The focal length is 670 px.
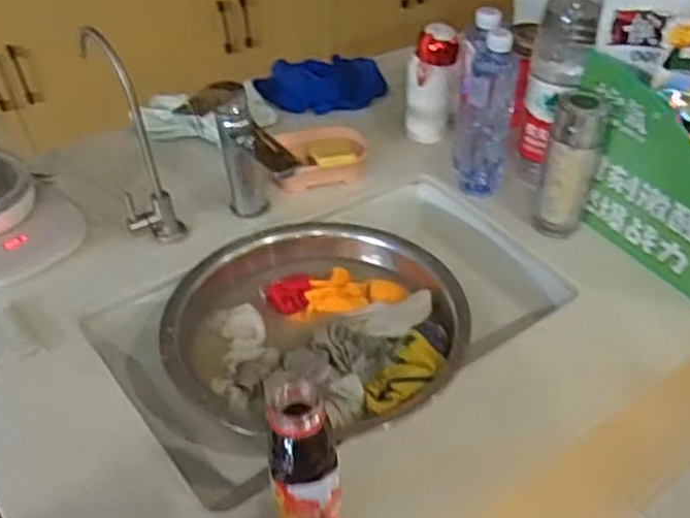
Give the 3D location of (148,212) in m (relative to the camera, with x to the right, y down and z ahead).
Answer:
(-0.246, -0.054, 0.934)

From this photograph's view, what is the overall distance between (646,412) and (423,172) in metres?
0.97

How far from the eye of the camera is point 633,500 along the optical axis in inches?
59.30

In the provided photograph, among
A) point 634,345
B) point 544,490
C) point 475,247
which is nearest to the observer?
point 634,345

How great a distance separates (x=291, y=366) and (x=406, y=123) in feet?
1.63

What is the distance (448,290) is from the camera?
86.6 cm

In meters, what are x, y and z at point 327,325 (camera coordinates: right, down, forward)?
(-0.018, 0.085, 0.847)

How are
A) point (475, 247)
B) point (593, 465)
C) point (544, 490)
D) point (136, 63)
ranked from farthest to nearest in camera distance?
point (136, 63) → point (593, 465) → point (544, 490) → point (475, 247)

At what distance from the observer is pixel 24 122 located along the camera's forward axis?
1920 mm

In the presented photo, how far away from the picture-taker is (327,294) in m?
0.91

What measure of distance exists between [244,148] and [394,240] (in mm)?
220

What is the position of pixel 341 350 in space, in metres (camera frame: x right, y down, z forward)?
(-0.001, 0.114, 0.826)

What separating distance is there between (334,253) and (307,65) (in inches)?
17.54

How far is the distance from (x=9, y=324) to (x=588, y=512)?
1.20 meters

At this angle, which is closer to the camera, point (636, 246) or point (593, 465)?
point (636, 246)

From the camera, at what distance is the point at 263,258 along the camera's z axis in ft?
2.82

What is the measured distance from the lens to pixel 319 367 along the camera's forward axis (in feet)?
2.66

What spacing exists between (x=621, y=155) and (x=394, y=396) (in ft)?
1.44

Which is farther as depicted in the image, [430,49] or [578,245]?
[430,49]

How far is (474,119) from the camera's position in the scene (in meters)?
0.95

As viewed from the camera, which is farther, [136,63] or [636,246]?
[136,63]

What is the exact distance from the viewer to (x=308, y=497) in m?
0.51

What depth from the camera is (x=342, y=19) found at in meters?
2.16
